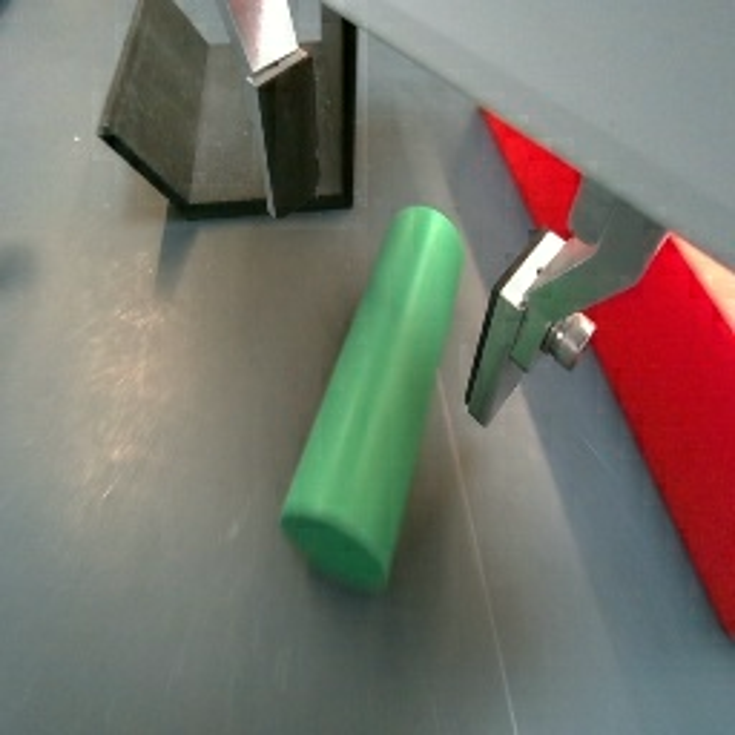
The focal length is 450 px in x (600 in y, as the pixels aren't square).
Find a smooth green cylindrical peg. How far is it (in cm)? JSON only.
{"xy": [345, 503], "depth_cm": 11.4}
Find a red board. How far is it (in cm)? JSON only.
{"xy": [664, 345], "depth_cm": 14.6}
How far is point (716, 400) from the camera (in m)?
0.129
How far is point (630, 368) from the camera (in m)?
0.162
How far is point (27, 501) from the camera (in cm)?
14.3
